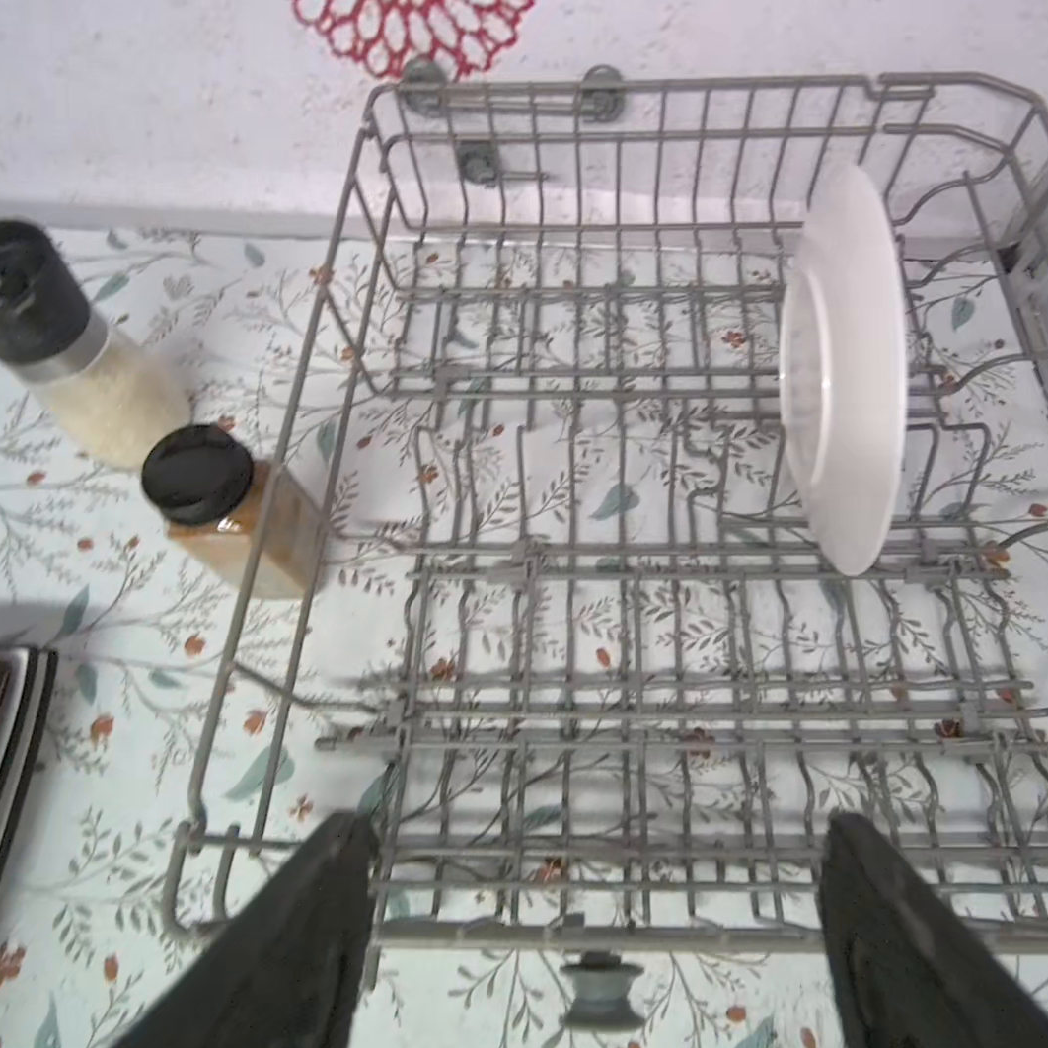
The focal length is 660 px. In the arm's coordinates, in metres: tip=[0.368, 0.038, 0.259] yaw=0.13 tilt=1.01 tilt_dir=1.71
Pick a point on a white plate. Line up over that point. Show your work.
White plate: at (845, 323)
Going straight down, the gripper lands at: (602, 885)
Gap right in the image ≈ 0.103 m
Gap up in the image ≈ 0.182 m
Image right, in the arm's axes = (cos(yaw), sin(yaw)) = (cos(0.13), sin(0.13)) = (0.992, 0.130)
Image up, in the arm's axes = (-sin(yaw), cos(yaw)) = (-0.130, 0.992)
Move = gap right × image right + gap up × image up = 0.103 × (0.992, 0.130) + 0.182 × (-0.130, 0.992) = (0.079, 0.194) m
New position = tip + move = (0.368, 0.038) + (0.079, 0.194) = (0.447, 0.232) m
Distance to move = √(0.079² + 0.194²) = 0.209 m
Already lined up (within 0.02 m)? 0.209 ≥ 0.02, so no
